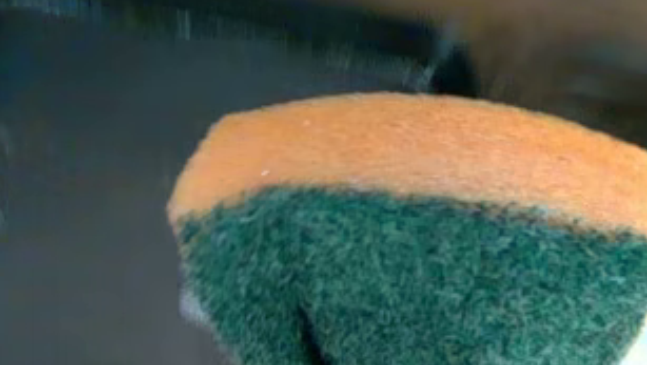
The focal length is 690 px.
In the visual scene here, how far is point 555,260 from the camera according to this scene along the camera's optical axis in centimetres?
6.6

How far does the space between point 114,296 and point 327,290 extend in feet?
0.623

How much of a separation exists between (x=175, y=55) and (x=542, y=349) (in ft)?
0.738

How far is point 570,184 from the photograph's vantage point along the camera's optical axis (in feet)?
0.221

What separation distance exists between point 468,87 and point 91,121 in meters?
0.144

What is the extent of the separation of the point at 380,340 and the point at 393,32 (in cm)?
21.3

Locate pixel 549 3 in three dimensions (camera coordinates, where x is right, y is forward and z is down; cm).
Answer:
(10.1, 30.5, -8.0)

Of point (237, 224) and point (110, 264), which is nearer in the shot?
point (237, 224)

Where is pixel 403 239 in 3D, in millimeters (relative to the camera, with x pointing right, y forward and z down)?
(8, 68, 6)

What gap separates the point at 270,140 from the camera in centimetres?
7.6

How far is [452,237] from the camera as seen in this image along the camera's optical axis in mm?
67

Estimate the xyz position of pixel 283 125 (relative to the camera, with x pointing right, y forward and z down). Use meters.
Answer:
(-0.004, 0.077, -0.006)

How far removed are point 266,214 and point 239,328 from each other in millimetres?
14

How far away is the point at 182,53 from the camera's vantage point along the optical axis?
0.271 metres

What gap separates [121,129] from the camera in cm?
26.1

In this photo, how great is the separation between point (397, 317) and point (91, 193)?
0.667 feet

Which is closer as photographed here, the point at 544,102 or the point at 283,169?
the point at 283,169

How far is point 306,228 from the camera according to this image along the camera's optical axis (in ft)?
0.230

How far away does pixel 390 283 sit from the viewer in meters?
0.070

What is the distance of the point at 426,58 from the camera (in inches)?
11.09

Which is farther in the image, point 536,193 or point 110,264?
point 110,264
